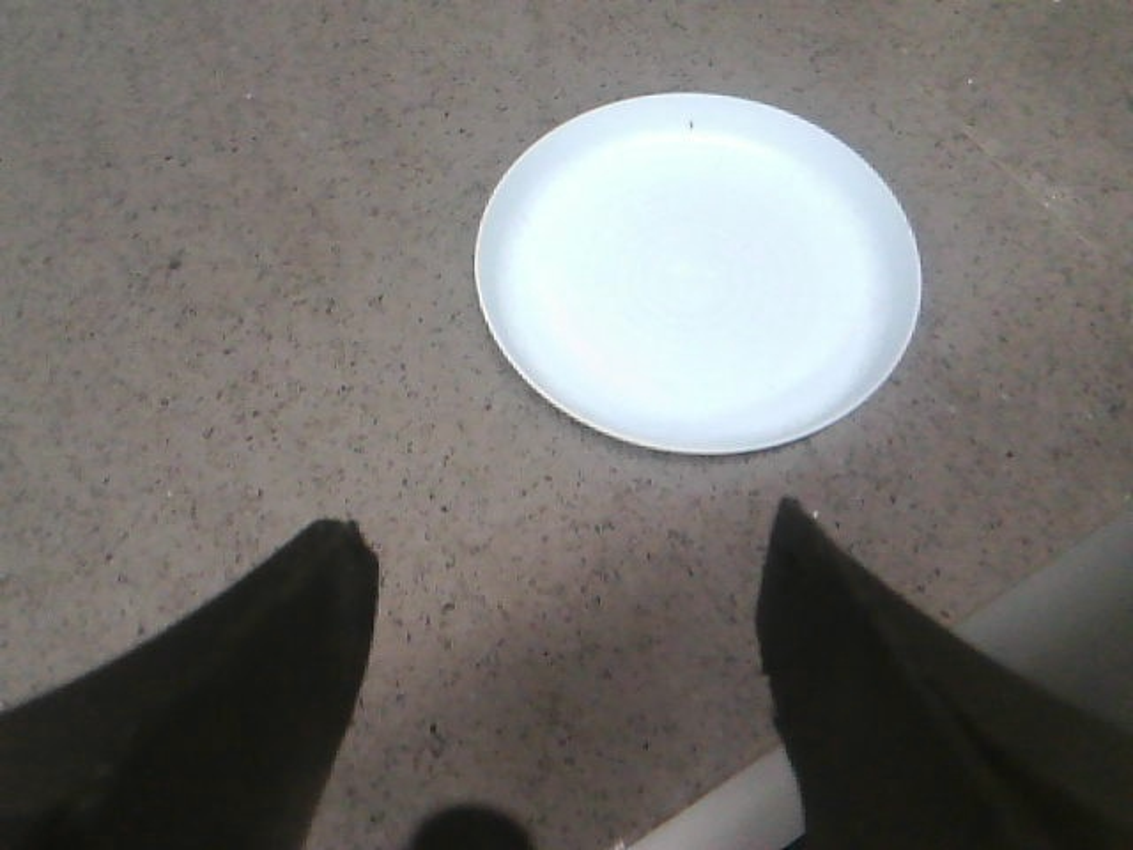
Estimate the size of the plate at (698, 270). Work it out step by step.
Physical size ~ 17.9 cm
Edge pixels: (477, 273), (919, 273)
Size in the image = 919 - 477 = 442 px
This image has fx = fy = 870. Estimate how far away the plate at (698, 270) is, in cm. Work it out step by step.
Distance = focal length * physical size / size in the image = 870 * 17.9 / 442 = 35.2 cm
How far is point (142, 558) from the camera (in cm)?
32.0
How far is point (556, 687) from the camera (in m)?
0.295
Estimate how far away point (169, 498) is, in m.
0.330
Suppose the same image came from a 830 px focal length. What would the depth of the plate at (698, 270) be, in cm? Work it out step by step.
Distance = focal length * physical size / size in the image = 830 * 17.9 / 442 = 33.6 cm
